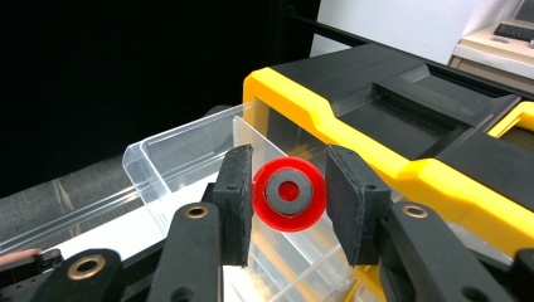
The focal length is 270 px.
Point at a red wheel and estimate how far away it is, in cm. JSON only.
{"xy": [287, 184], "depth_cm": 11.1}
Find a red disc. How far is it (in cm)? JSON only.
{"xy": [286, 223], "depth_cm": 10.9}
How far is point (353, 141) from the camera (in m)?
0.15
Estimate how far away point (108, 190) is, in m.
1.32
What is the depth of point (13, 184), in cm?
116.2
